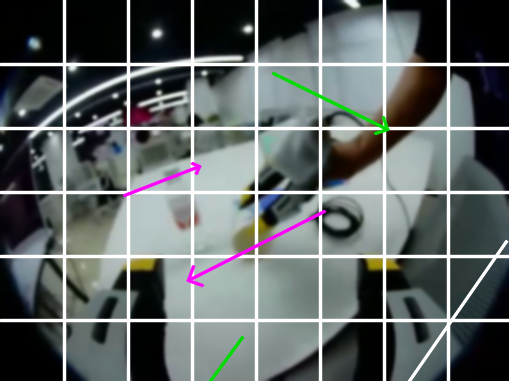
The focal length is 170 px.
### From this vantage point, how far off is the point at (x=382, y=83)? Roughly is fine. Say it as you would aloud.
one hundred forty-six centimetres

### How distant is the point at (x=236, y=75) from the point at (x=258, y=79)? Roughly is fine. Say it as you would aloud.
one hundred twenty-five centimetres

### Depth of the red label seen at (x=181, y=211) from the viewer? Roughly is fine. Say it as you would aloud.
twenty-seven centimetres

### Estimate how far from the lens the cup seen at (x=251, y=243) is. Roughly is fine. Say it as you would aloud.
twenty-eight centimetres

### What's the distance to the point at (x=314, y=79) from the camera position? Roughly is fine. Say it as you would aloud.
two hundred forty-four centimetres

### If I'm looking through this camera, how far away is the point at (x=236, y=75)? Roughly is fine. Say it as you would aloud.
four hundred forty-four centimetres

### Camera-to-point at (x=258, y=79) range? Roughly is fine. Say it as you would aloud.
three hundred seventy-two centimetres

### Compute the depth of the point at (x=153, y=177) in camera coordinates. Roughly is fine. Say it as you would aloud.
eighty-four centimetres

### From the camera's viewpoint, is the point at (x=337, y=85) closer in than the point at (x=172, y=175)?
no

